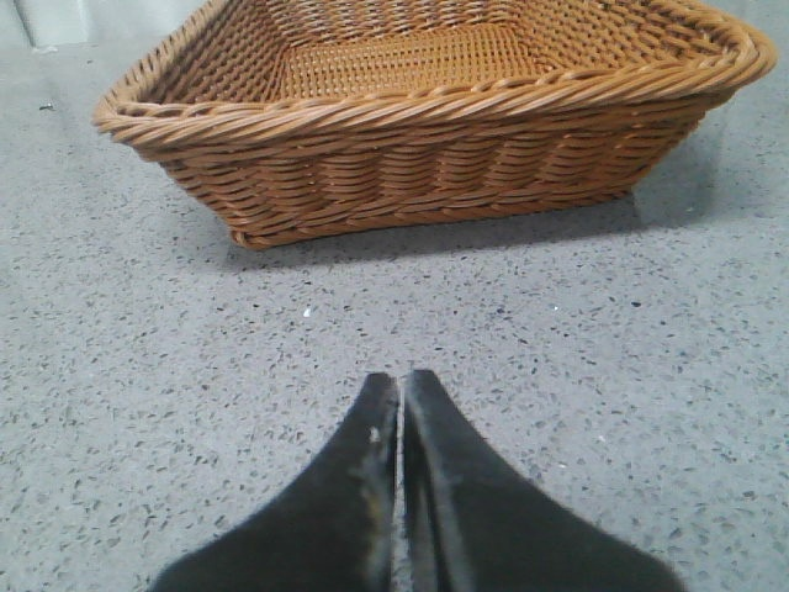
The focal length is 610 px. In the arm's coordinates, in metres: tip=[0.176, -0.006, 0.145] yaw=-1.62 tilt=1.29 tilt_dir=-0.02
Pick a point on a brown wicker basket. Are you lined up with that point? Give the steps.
Brown wicker basket: pixel (432, 137)
Spot straight below the gripper: (402, 559)
Error right in the picture ≈ 0.013 m
Error up in the picture ≈ 0.120 m
Picture right, in the arm's axes = (cos(yaw), sin(yaw)) = (cos(-1.62), sin(-1.62)) = (-0.049, -0.999)
Picture up, in the arm's axes = (-sin(yaw), cos(yaw)) = (0.999, -0.049)
Move = error right × picture right + error up × picture up = 0.013 × (-0.049, -0.999) + 0.120 × (0.999, -0.049) = (0.119, -0.019) m
New position = tip + move = (0.176, -0.006) + (0.119, -0.019) = (0.295, -0.025) m
Length of the move = √(0.119² + (-0.019)²) = 0.121 m
Lined up (within 0.02 m)? 0.121 ≥ 0.02, so no
